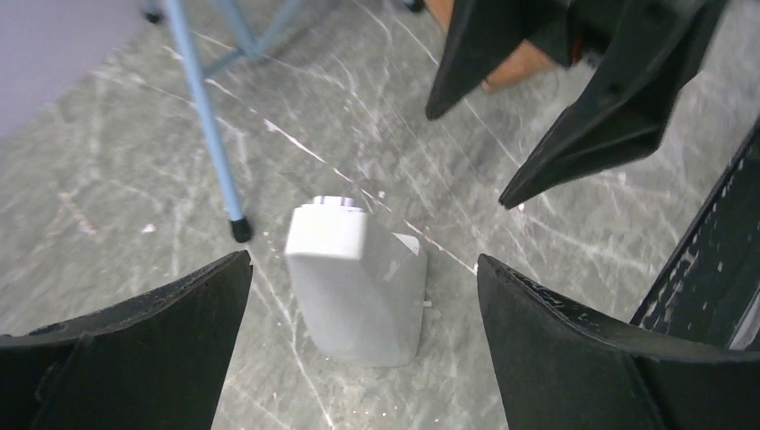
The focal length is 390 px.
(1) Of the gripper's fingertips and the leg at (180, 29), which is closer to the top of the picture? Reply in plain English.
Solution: The leg at (180, 29) is nearer the top of the picture than the gripper's fingertips.
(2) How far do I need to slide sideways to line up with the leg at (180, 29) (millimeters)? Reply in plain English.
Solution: Just about 156 millimeters to the left.
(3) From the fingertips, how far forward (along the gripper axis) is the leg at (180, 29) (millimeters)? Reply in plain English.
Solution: The leg at (180, 29): 230 millimeters.
